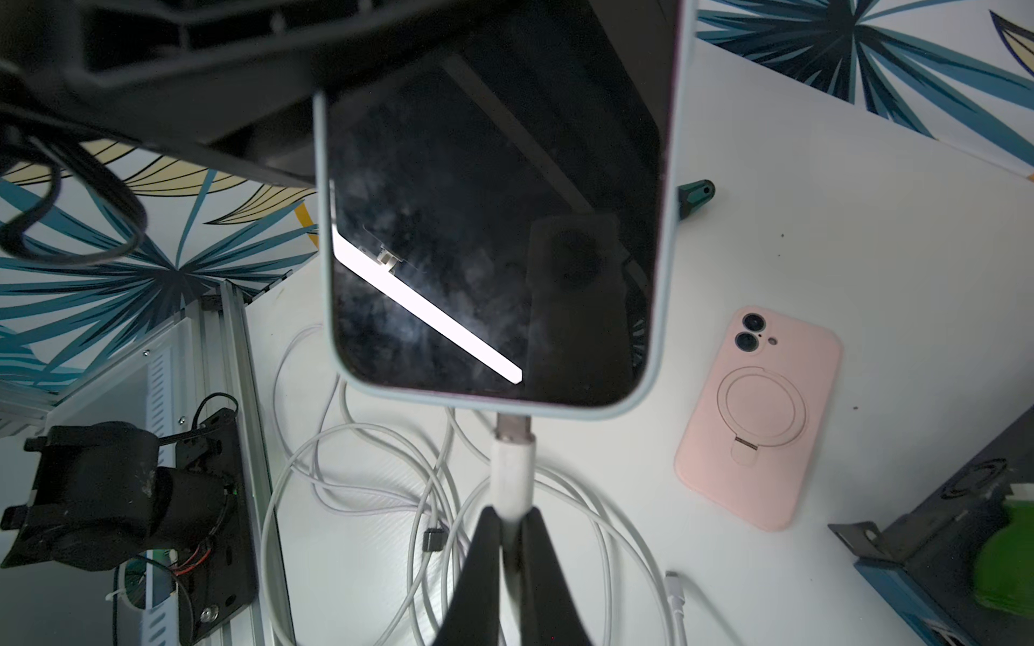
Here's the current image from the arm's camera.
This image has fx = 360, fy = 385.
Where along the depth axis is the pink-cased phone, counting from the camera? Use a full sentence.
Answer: The distance from the camera to the pink-cased phone is 273 millimeters.
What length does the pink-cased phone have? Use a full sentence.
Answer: The span of the pink-cased phone along its longest direction is 154 millimeters.
